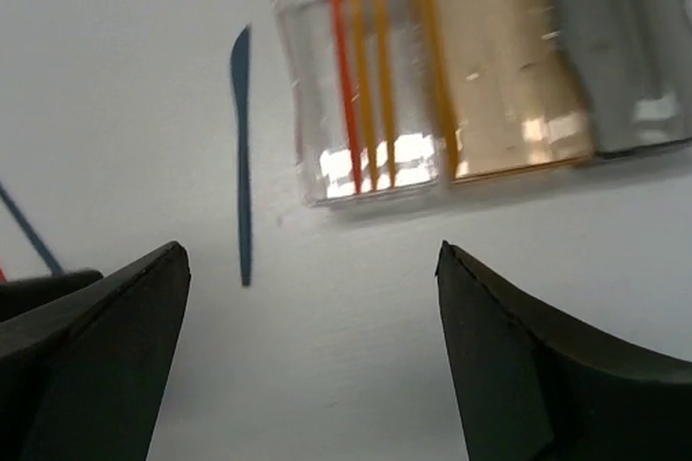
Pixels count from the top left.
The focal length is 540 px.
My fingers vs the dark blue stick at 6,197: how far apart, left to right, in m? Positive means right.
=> -0.250
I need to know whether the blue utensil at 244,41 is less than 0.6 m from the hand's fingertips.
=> Yes
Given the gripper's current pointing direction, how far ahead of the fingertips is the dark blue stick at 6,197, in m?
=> 0.179
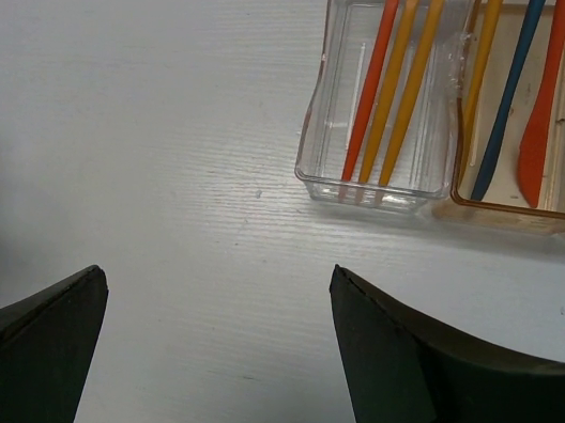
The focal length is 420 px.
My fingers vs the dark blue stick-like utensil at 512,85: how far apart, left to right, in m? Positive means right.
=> 0.167
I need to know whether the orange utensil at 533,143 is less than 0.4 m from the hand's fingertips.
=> Yes
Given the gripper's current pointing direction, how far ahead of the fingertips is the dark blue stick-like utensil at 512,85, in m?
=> 0.138
